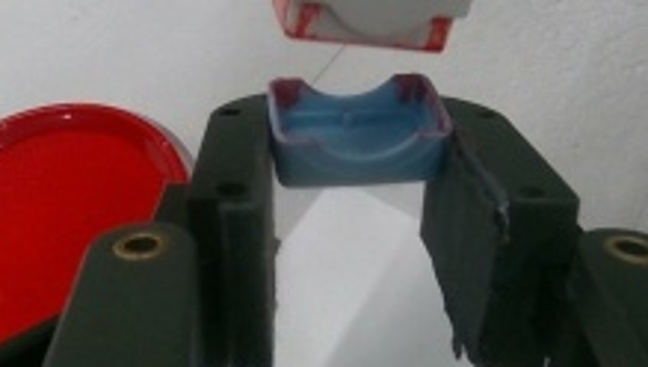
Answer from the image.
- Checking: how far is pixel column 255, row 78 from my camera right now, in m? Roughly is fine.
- 0.19 m
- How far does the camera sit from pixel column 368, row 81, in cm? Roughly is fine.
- 18 cm
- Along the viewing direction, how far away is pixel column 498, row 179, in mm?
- 83 mm
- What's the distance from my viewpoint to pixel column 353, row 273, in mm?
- 149 mm
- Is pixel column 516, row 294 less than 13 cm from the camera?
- yes
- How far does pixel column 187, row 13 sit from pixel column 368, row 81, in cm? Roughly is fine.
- 7 cm
